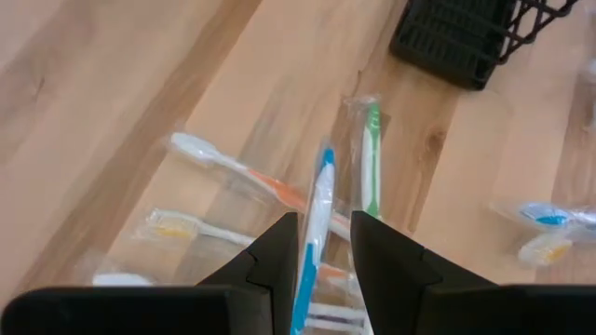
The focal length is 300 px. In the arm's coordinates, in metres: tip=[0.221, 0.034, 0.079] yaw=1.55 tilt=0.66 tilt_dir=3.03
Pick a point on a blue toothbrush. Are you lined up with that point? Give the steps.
Blue toothbrush: pixel (313, 219)
Going straight down, the gripper lands at: (306, 242)
Gap right in the image ≈ 0.005 m
Gap up in the image ≈ 0.014 m
Image right, in the arm's axes = (cos(yaw), sin(yaw)) = (cos(1.55), sin(1.55)) = (0.021, 1.000)
Image up, in the arm's axes = (-sin(yaw), cos(yaw)) = (-1.000, 0.021)
Move = gap right * image right + gap up * image up = 0.005 * (0.021, 1.000) + 0.014 * (-1.000, 0.021) = (-0.014, 0.005) m
Goal = tip + move = (0.221, 0.034) + (-0.014, 0.005) = (0.207, 0.039) m
Length of the move = sqrt((-0.014)^2 + 0.005^2) = 0.015 m
Lined up (within 0.02 m)? 0.015 < 0.02, so yes
